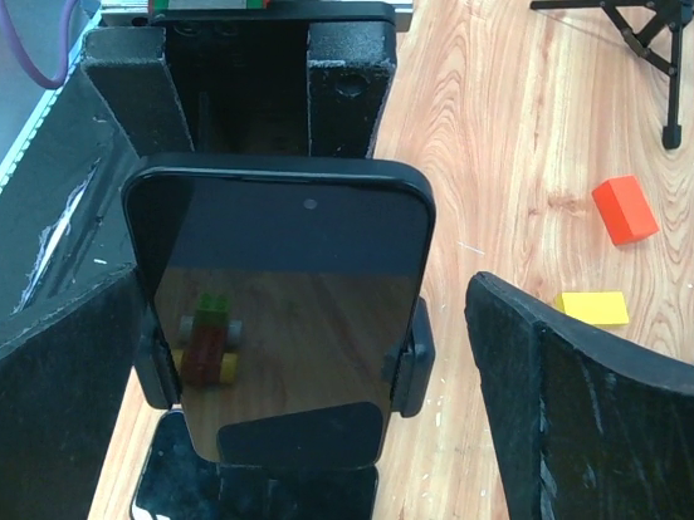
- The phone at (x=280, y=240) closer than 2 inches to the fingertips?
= Yes.
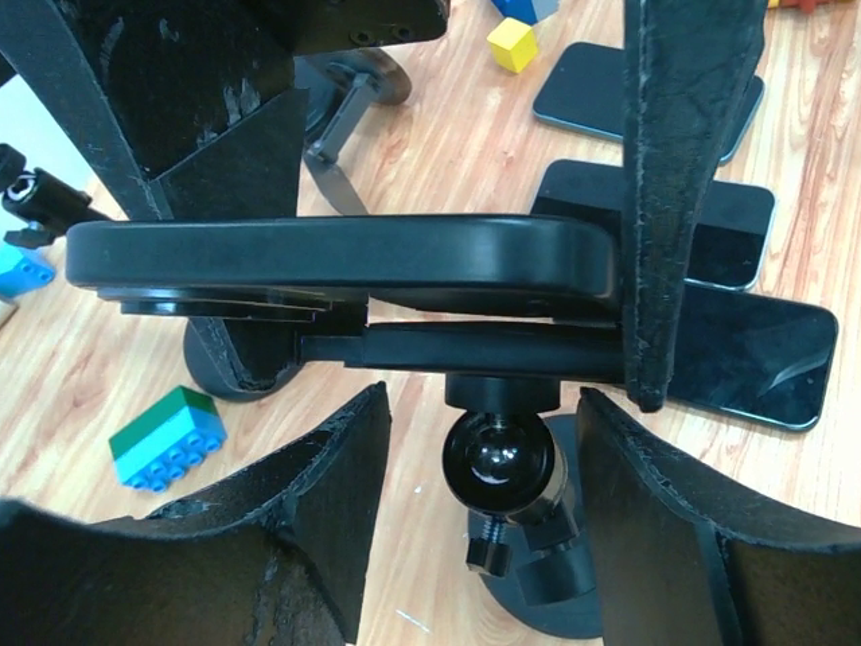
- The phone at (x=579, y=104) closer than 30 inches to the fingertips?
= Yes.
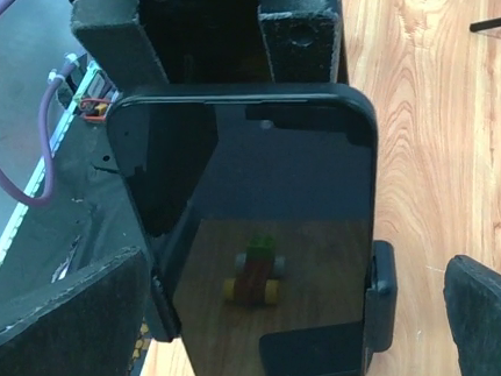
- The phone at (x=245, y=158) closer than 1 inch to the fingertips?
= No.
